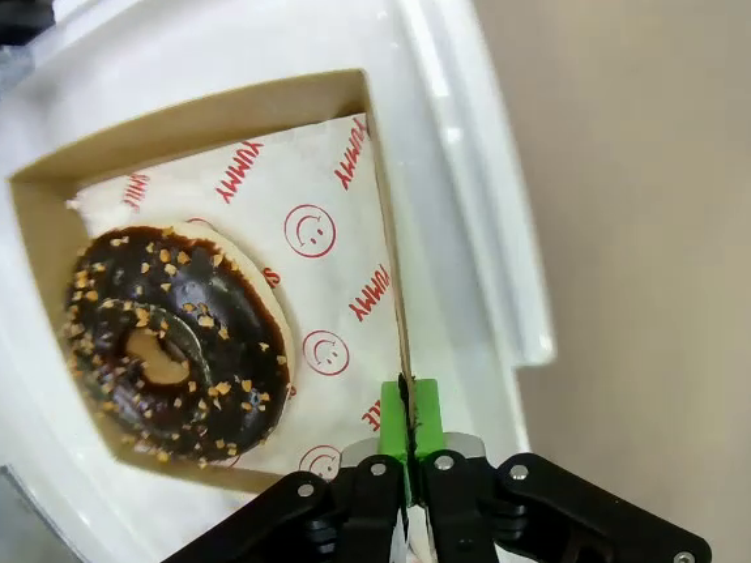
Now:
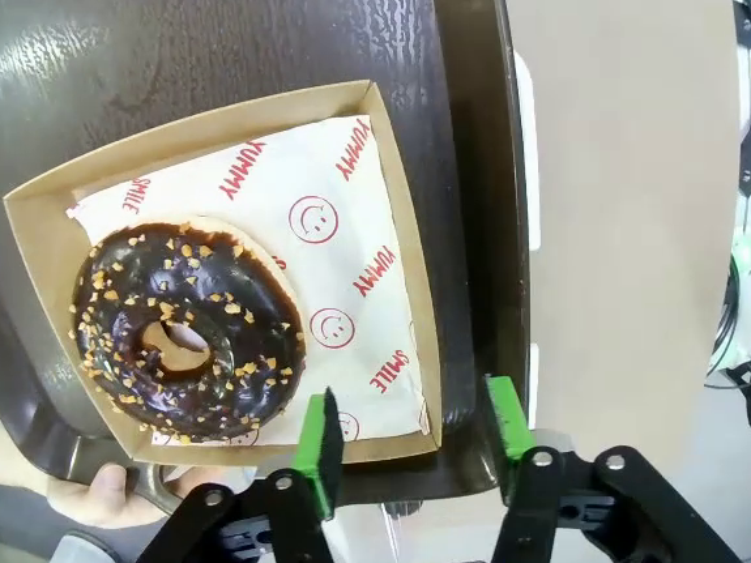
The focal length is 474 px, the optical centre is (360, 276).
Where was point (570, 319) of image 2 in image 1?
[696, 395]
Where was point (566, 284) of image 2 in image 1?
[688, 336]
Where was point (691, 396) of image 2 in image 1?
out of view
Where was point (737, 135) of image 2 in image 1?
out of view
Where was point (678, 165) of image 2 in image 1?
out of view
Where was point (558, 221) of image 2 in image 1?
[662, 216]
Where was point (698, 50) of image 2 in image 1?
out of view
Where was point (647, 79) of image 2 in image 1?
out of view
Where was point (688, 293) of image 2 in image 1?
out of view
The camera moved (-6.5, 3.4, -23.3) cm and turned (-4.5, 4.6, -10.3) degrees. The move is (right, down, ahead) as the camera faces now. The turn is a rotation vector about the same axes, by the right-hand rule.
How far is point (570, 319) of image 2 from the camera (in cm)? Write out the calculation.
Match in image 1: (696, 395)
Lens distortion: too large to triangulate
Estimated depth ≈ 46.4 cm
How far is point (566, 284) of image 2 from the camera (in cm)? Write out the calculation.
Match in image 1: (688, 336)
Lens distortion: too large to triangulate
Estimated depth ≈ 44.7 cm
